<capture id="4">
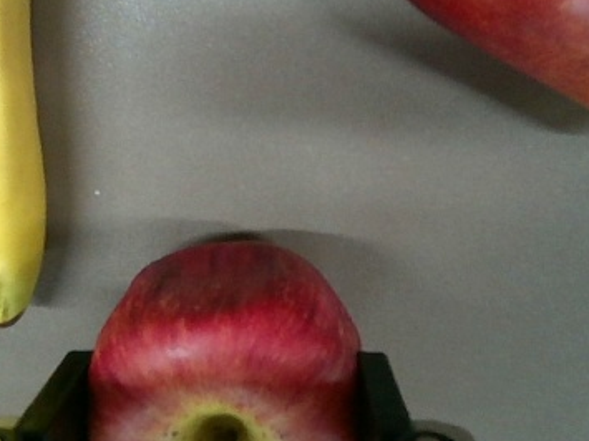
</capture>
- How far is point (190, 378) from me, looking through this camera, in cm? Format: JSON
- {"estimate_cm": 13.4}
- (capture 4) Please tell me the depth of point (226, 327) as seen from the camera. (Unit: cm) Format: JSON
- {"estimate_cm": 13.7}
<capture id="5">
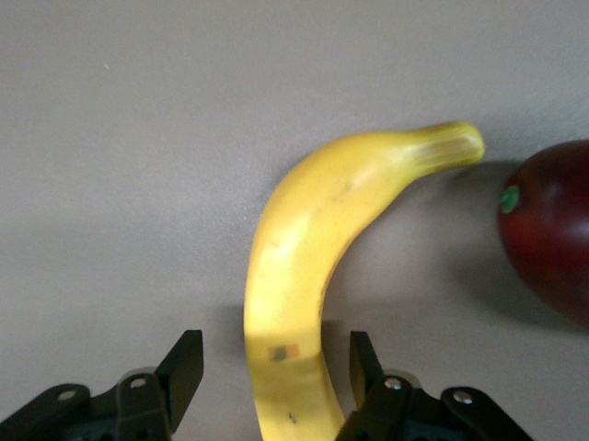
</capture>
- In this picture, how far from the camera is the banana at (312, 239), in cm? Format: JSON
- {"estimate_cm": 13.3}
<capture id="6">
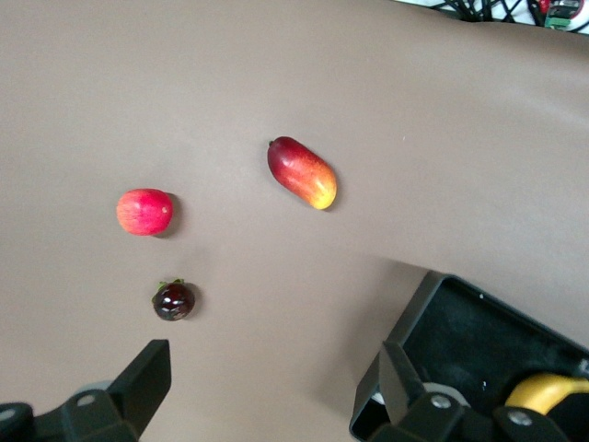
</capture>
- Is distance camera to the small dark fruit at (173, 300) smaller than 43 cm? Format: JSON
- {"estimate": false}
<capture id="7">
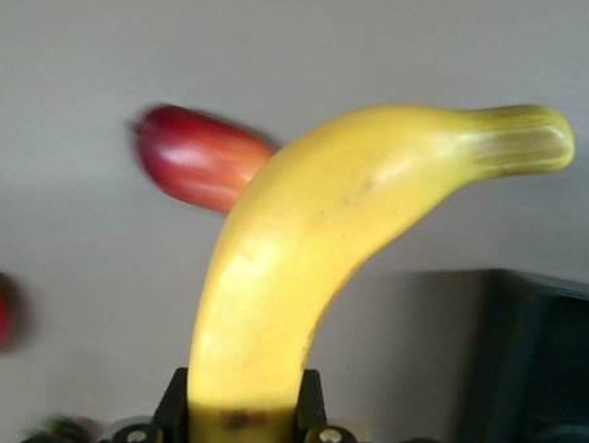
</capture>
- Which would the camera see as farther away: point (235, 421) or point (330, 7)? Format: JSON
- {"estimate": "point (330, 7)"}
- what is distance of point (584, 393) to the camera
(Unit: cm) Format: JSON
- {"estimate_cm": 38.9}
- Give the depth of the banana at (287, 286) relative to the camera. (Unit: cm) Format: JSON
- {"estimate_cm": 12.5}
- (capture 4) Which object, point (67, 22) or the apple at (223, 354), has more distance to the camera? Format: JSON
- {"estimate": "point (67, 22)"}
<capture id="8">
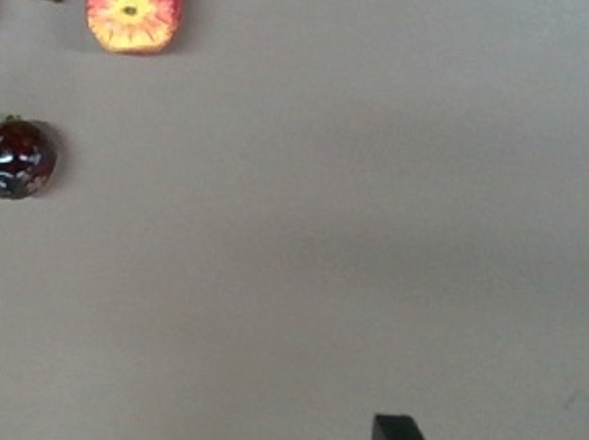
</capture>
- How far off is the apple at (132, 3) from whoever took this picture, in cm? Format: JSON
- {"estimate_cm": 52.9}
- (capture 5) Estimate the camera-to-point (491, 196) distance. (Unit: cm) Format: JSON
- {"estimate_cm": 15.0}
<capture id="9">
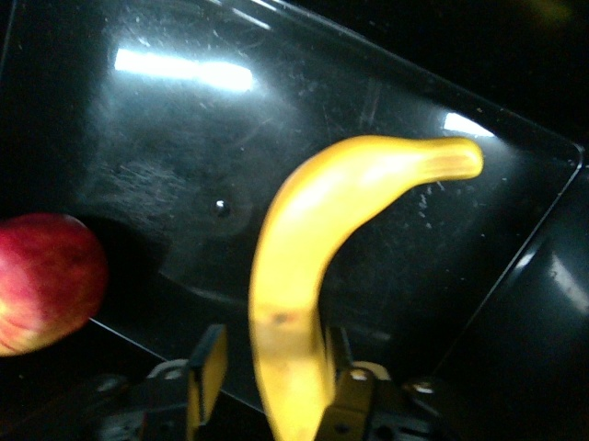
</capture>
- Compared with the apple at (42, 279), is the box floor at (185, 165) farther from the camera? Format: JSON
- {"estimate": true}
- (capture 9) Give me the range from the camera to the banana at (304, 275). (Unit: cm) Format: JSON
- {"estimate_cm": 15.2}
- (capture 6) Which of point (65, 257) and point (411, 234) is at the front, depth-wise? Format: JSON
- {"estimate": "point (411, 234)"}
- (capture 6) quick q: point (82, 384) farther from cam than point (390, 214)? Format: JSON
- {"estimate": true}
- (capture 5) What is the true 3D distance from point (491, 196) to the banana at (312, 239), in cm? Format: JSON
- {"estimate_cm": 8.0}
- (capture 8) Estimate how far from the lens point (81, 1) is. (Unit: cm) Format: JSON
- {"estimate_cm": 58.4}
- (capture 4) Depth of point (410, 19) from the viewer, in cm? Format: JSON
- {"estimate_cm": 17.2}
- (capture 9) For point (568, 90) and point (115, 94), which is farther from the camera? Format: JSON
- {"estimate": "point (115, 94)"}
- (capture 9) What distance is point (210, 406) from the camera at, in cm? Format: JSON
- {"estimate_cm": 12.9}
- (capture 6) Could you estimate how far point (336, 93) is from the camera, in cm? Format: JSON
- {"estimate_cm": 53.4}
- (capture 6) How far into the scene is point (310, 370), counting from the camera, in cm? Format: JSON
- {"estimate_cm": 55.4}
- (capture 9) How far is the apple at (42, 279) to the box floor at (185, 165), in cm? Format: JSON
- {"estimate_cm": 8.7}
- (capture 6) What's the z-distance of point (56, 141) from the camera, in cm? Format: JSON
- {"estimate_cm": 60.8}
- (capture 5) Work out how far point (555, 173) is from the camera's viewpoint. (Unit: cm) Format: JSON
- {"estimate_cm": 10.9}
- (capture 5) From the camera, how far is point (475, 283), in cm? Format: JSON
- {"estimate_cm": 15.5}
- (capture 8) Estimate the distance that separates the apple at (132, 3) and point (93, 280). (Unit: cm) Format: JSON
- {"estimate_cm": 23.5}
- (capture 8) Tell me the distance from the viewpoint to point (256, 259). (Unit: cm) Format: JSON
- {"estimate_cm": 65.4}
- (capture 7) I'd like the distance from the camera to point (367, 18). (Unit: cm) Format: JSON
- {"estimate_cm": 36.9}
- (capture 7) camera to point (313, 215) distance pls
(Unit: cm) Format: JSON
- {"estimate_cm": 12.2}
